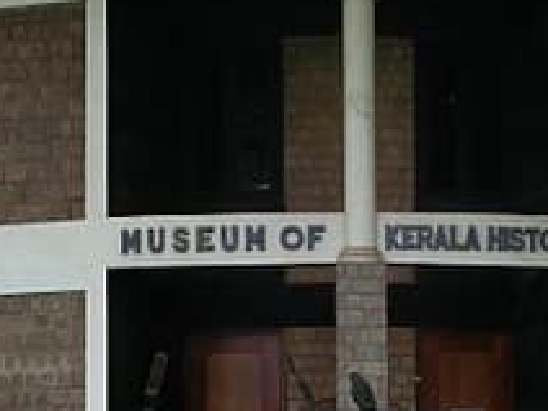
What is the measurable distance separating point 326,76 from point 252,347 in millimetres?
2693

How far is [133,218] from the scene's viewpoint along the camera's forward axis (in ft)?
60.2

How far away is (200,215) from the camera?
18.4m

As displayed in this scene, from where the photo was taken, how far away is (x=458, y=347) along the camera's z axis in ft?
66.5

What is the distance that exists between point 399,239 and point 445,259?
0.44m

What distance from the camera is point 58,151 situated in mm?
18702

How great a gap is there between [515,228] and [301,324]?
9.17 feet

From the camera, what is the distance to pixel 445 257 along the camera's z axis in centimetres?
1802

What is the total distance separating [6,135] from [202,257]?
2.21 m

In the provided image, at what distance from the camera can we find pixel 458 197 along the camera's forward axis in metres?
20.0

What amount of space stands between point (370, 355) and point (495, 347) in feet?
11.2

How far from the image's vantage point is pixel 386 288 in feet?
60.2

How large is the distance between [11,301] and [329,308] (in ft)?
10.3

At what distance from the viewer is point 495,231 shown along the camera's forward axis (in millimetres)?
18141

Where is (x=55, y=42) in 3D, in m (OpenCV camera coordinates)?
(-1.92, -1.44, 18.83)

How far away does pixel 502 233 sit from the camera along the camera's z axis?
1815 centimetres

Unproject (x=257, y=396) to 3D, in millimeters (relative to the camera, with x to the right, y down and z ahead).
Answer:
(-159, 1829, 20229)

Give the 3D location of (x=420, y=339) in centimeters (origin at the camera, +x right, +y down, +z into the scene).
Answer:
(139, 128, 2008)
